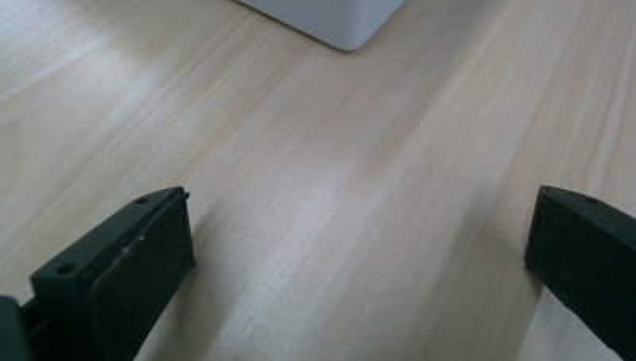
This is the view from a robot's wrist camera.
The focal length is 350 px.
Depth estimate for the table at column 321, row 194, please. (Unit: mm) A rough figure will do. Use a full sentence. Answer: The distance between the camera and the table at column 321, row 194 comes out to 105 millimetres.
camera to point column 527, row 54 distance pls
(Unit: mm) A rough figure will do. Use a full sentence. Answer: The camera is separated from point column 527, row 54 by 131 millimetres.
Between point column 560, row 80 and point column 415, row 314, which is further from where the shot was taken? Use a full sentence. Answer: Comparing how far point column 415, row 314 and point column 560, row 80 are from the camera, the farther is point column 560, row 80.
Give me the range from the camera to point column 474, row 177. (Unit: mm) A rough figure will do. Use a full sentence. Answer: The camera depth at point column 474, row 177 is 107 millimetres.
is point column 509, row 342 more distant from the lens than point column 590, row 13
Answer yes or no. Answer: No
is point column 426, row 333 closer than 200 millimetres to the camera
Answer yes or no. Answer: Yes
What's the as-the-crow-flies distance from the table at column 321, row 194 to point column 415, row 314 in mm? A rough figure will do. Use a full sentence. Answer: The distance from the table at column 321, row 194 to point column 415, row 314 is 42 millimetres.
